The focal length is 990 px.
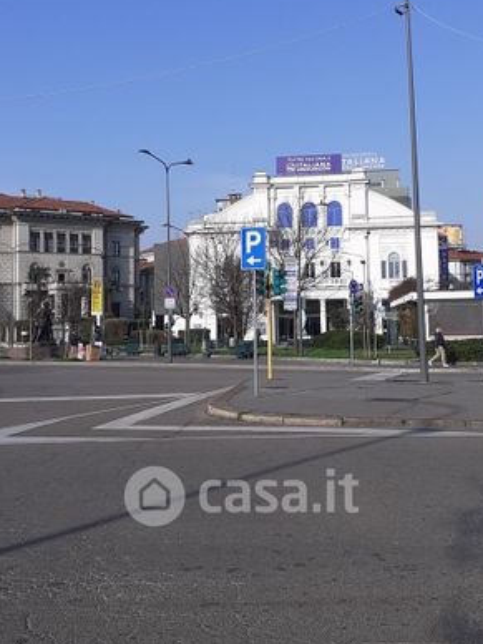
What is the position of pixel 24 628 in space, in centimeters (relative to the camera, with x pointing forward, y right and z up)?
(565, -122, -172)

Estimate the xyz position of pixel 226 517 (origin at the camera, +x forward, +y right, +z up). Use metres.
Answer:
(8.72, -0.13, -1.70)

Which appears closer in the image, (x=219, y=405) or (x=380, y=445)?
(x=380, y=445)

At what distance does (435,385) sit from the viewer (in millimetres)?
25166

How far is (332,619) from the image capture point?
18.9 ft

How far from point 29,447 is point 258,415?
16.0 ft

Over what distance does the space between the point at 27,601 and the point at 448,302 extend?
4881cm

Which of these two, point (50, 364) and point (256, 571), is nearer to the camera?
point (256, 571)

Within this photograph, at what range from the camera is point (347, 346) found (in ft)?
201

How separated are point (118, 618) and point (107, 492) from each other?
4.28 m

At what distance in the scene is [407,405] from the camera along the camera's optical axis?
18953 millimetres

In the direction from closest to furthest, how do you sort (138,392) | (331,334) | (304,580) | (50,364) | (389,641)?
(389,641) < (304,580) < (138,392) < (50,364) < (331,334)

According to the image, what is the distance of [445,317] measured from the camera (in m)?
53.4

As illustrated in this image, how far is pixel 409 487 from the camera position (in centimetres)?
1020

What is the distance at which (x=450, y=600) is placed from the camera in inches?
241

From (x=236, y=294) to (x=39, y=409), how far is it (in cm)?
5751

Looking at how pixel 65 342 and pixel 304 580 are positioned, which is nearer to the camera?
pixel 304 580

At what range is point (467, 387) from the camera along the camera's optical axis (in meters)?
24.6

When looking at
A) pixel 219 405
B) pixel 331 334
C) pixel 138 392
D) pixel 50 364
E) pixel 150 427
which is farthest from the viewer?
pixel 331 334

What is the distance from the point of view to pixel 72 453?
517 inches

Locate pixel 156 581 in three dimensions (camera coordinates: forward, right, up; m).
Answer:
(6.61, -0.56, -1.71)

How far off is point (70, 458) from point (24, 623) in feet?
22.8

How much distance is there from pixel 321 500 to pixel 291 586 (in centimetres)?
303
